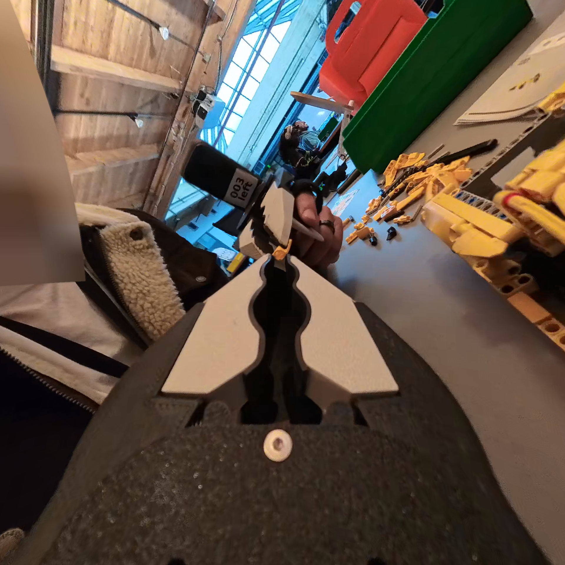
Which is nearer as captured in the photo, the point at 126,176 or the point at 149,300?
the point at 149,300

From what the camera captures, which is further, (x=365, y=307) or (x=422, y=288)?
(x=422, y=288)

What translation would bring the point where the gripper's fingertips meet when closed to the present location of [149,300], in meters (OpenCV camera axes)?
(-0.148, 0.035, 0.113)

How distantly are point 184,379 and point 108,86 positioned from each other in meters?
4.669

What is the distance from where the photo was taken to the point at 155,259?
0.292 m

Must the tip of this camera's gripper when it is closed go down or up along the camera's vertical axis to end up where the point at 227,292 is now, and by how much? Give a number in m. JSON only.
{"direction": "down", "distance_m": 0.019}

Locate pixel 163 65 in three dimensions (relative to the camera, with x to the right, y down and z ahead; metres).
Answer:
(-1.871, -3.403, 3.717)

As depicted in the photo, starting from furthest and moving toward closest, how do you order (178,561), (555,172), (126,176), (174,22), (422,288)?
1. (126,176)
2. (174,22)
3. (422,288)
4. (555,172)
5. (178,561)

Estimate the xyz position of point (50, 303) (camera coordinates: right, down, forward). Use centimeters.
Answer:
(-22.1, 2.0, 22.6)

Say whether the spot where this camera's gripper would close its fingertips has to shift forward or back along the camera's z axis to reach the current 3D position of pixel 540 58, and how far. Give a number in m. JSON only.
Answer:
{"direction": "forward", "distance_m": 0.101}

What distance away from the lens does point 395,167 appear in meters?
0.413

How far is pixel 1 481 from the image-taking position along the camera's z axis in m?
0.142

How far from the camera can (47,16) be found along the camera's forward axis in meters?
1.900

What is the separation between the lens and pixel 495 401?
118 millimetres

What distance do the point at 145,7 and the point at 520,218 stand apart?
4.724m

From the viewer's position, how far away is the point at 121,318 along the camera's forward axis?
0.856ft

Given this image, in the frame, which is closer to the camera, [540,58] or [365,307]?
[365,307]

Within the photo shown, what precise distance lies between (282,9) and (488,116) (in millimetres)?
7129

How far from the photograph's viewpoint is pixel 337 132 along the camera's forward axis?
2.621 m

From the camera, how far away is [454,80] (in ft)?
1.242

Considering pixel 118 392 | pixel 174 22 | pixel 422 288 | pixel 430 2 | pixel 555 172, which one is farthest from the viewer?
pixel 174 22

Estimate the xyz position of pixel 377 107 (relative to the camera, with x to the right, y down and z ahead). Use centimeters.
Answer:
(16.4, -30.2, 40.8)

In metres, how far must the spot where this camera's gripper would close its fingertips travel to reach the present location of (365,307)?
0.072

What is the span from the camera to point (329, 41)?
78.7 cm

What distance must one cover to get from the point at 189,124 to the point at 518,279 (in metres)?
5.792

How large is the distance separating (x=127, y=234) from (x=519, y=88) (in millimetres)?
468

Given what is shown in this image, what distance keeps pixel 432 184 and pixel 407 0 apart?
2.909 ft
